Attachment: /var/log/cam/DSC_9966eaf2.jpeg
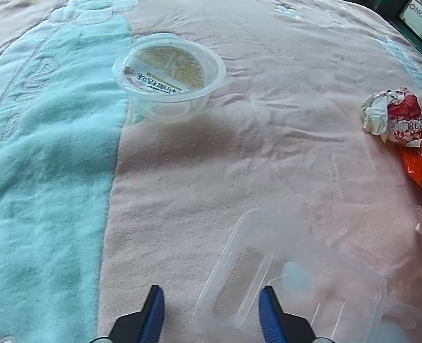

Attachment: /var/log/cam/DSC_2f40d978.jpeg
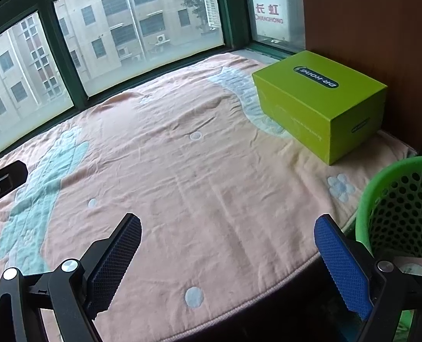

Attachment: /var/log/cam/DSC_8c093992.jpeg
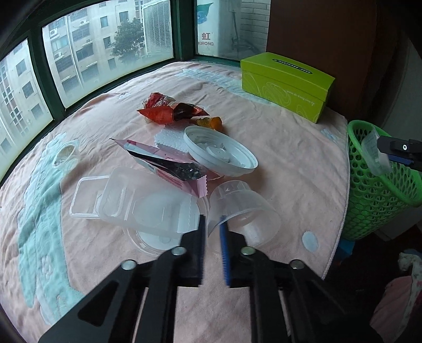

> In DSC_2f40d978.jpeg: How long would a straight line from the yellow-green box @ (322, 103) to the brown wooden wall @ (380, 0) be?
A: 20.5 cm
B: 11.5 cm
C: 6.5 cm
A
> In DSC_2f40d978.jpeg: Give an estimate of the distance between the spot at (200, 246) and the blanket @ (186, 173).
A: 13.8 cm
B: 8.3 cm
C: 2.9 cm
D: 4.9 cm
A
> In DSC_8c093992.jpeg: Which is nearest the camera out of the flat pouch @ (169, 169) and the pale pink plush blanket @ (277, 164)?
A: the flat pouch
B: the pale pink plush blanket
A
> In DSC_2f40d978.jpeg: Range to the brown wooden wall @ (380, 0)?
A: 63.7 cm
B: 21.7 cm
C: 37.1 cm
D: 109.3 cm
B
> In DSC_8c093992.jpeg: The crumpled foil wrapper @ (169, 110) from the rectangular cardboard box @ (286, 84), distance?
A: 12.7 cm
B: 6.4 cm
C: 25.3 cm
C
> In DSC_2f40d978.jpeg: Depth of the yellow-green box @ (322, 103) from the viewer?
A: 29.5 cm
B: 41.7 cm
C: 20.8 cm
A
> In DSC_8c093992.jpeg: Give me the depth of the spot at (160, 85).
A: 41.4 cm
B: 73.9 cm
A
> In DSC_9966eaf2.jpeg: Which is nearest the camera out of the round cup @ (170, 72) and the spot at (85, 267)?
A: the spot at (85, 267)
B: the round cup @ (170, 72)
A
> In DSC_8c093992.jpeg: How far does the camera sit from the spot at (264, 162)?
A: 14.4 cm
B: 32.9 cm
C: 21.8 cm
C
